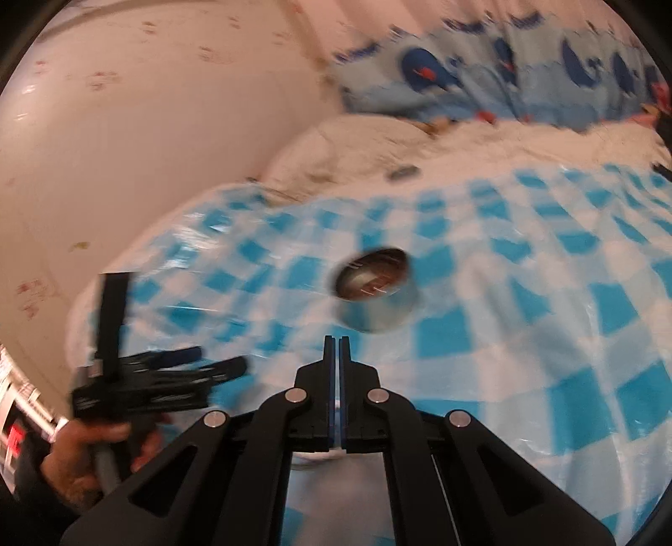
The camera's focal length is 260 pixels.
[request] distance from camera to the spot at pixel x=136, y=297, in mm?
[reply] The spot at pixel x=136, y=297 sits about 387 millimeters away.
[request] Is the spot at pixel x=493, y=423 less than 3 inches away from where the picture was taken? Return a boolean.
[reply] false
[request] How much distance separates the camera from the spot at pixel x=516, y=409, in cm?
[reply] About 13.8 centimeters.
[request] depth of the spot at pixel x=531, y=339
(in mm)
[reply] I'd say 167 millimeters.
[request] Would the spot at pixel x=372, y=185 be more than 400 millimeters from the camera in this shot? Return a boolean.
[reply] true
